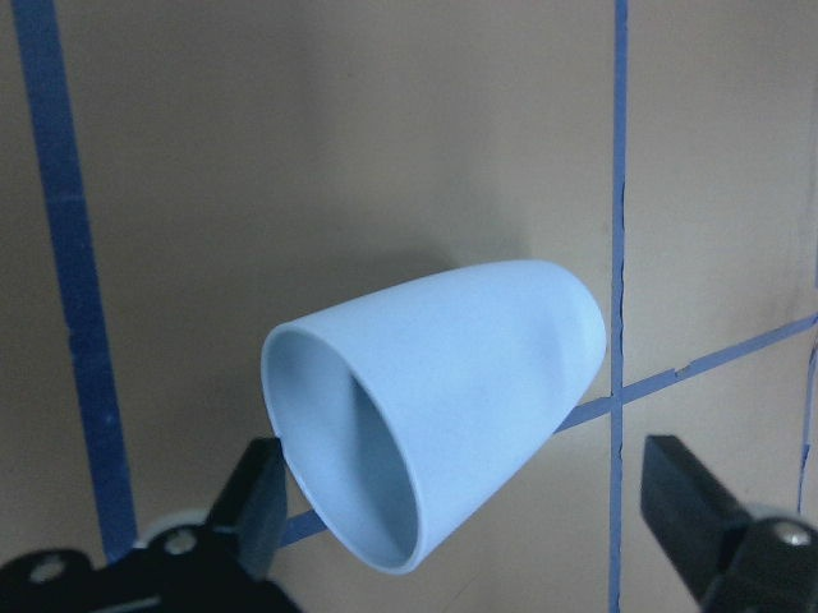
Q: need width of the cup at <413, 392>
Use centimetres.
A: About 7.0 cm
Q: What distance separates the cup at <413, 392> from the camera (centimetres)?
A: About 15.0 cm
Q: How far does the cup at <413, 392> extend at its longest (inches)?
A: About 4.5 in
